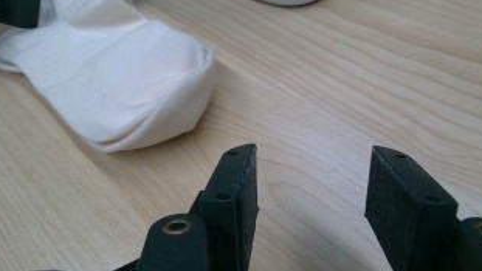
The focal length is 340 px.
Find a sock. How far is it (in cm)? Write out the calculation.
Location: (118, 72)
Edge pixels: (65, 120), (147, 20)
Size in the image = sqrt((147 - 65)^2 + (120 - 20)^2) = 129 px
Physical size ≈ 7.5 cm
Distance = focal length * physical size / size in the image = 340 * 7.5 / 129 = 19.8 cm
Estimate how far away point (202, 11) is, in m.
0.22
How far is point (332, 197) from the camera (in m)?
0.14
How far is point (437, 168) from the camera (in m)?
0.14
